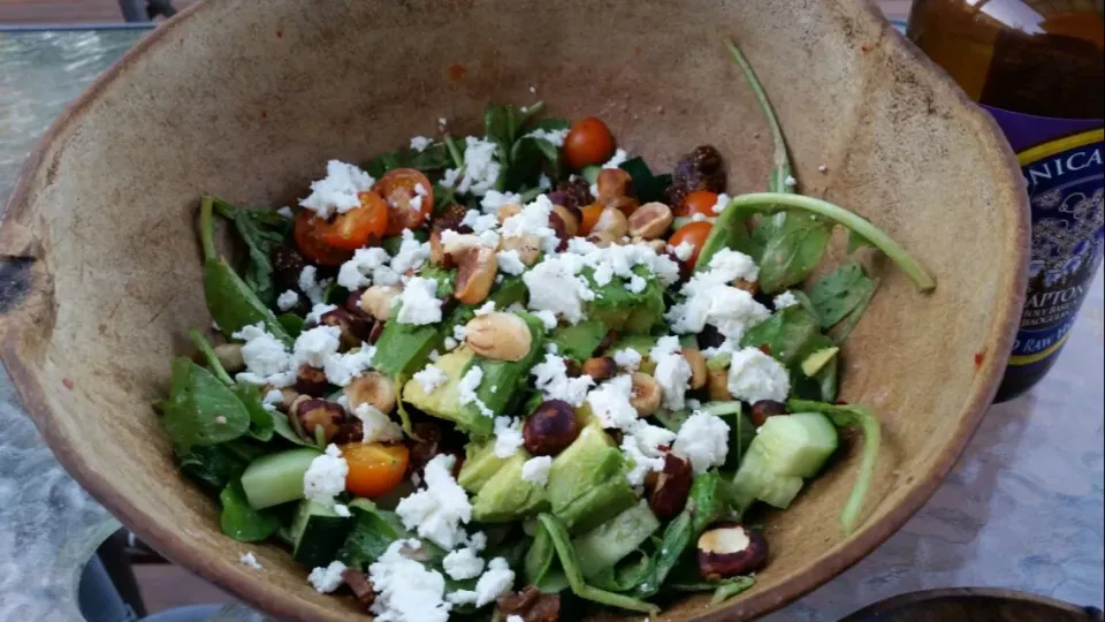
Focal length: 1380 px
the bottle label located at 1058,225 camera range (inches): 17
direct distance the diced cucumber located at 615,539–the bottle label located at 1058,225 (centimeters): 17
